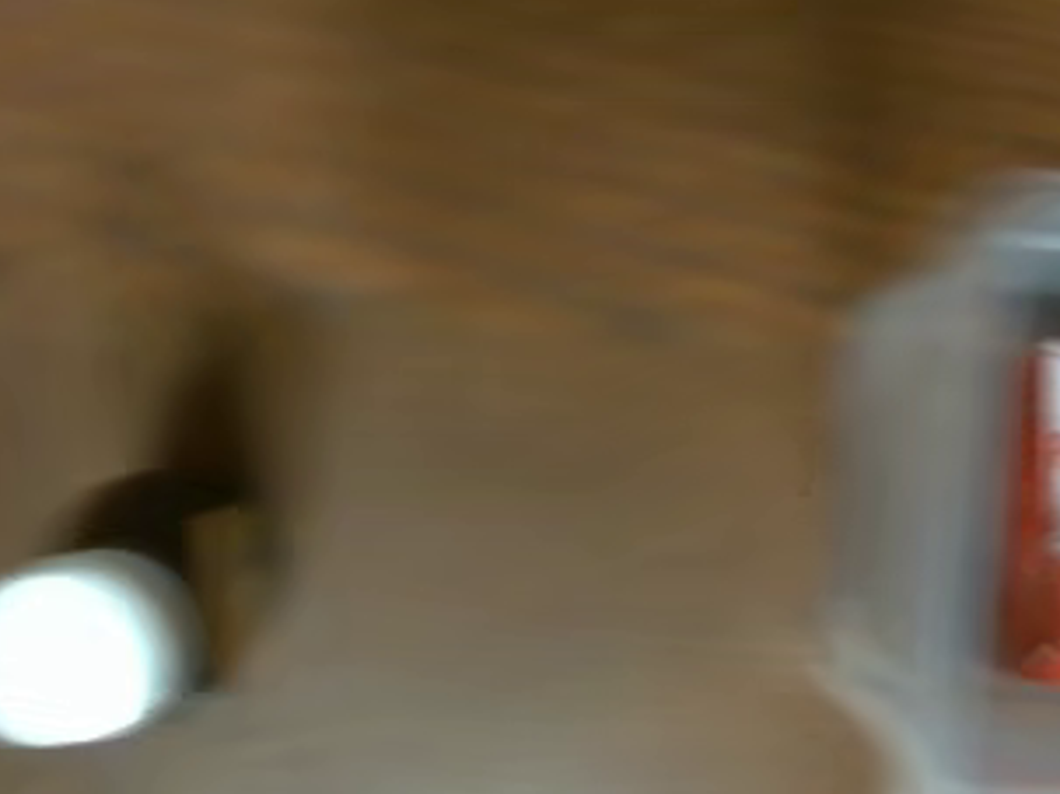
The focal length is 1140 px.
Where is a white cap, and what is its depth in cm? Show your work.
Pixel: (71, 638)
Opposite edges: (46, 562), (90, 739)
Apparent span = sqrt((90 - 46)**2 + (739 - 562)**2) = 182 px
Physical span ~ 2.9 cm
Depth = focal length * physical span / apparent span = 1140 * 2.9 / 182 = 18.2 cm
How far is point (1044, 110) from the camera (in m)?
0.303
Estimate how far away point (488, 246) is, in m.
0.293
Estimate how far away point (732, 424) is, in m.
0.304
